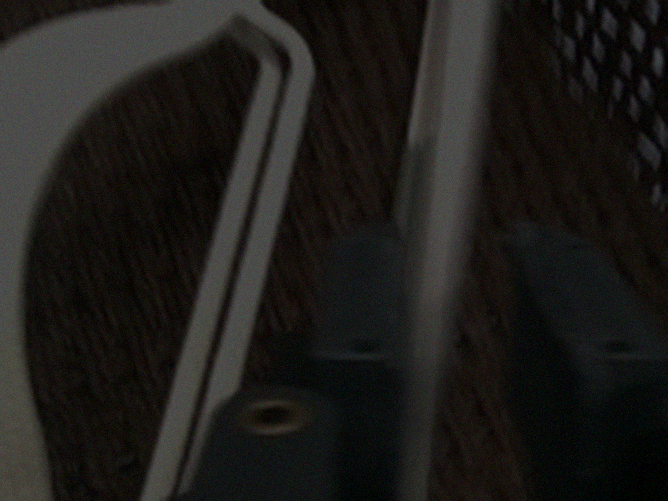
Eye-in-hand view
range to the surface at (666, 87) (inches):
10
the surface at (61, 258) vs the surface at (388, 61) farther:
surface at (388, 61)
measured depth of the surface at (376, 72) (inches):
11
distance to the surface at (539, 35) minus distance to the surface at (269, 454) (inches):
9
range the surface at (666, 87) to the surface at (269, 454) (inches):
9
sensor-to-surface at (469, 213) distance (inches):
10
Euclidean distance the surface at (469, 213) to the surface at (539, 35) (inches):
3
